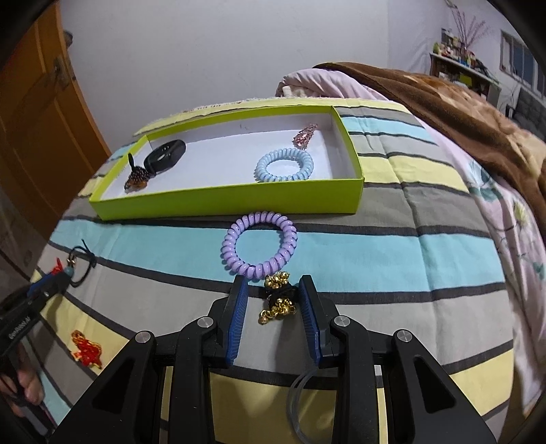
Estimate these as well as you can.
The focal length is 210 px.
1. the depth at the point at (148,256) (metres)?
About 0.153 m from the camera.
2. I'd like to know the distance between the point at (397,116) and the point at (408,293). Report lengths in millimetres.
It's about 284 mm.
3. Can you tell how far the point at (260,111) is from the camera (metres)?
About 0.233 m.
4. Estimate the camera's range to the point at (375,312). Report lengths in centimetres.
Somewhere near 10.5 cm.
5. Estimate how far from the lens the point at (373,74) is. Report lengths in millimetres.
436 mm, roughly.
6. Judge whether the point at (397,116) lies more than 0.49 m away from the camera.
No.
